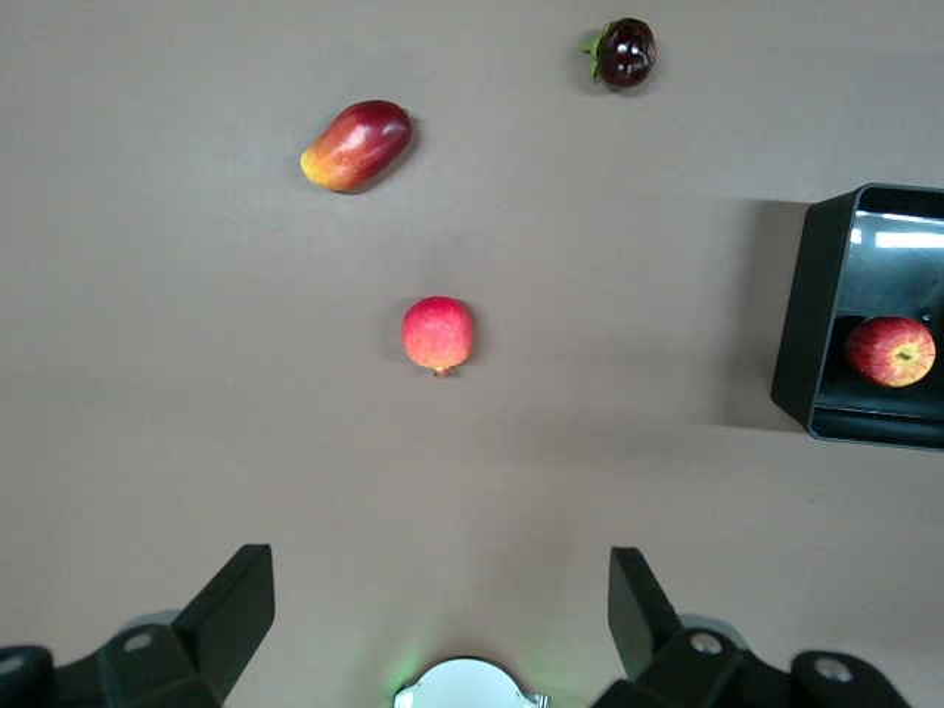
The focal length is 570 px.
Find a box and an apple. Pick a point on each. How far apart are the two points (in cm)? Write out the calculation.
Box: pixel (809, 317), depth ≈ 57.2 cm
Apple: pixel (890, 351), depth ≈ 57.0 cm
Gap in the image plane ≈ 8.8 cm
Depth gap = 57.2 - 57.0 = 0.2 cm
Total distance = √(gap in the image plane² + depth gap²) = √(8.8² + 0.2²) = 8.8 cm
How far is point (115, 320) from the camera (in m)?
0.670
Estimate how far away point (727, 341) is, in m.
0.640
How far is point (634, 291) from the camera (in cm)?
63.4
